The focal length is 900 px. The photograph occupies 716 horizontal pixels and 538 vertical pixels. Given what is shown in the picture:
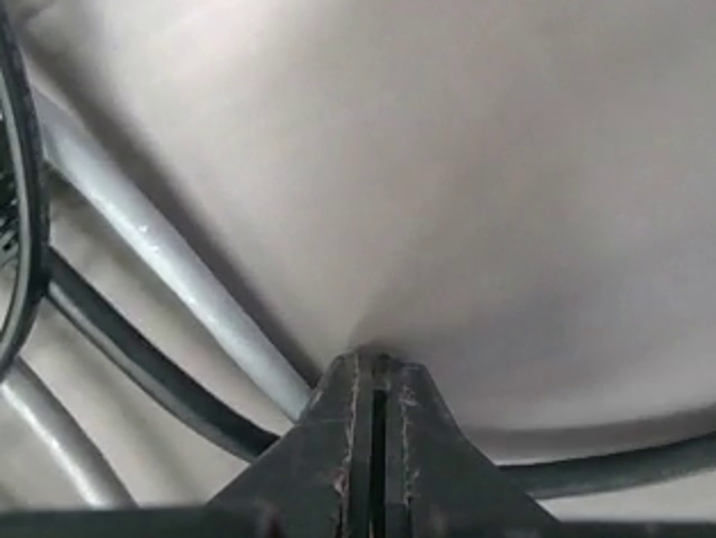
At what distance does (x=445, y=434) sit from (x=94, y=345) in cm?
6.4

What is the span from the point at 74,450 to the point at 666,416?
0.337ft

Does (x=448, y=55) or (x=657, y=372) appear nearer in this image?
(x=448, y=55)

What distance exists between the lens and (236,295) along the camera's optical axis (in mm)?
147

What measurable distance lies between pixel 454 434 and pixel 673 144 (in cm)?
5.9

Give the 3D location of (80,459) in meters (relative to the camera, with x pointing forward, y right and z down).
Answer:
(0.156, -0.048, 0.033)

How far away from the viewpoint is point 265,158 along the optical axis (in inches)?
5.37

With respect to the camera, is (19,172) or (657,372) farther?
(657,372)

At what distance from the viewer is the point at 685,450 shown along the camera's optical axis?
0.486 feet

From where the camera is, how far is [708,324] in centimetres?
14.4

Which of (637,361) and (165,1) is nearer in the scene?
(165,1)

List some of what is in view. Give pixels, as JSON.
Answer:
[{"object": "thicker black cable", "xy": [694, 452]}]

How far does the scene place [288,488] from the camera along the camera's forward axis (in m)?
0.09

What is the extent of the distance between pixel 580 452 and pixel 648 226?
4.4 cm

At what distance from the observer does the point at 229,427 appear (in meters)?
0.15

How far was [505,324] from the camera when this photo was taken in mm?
147

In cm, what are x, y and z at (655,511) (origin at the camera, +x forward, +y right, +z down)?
(16.2, 5.5, 4.5)

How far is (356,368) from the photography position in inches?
5.35
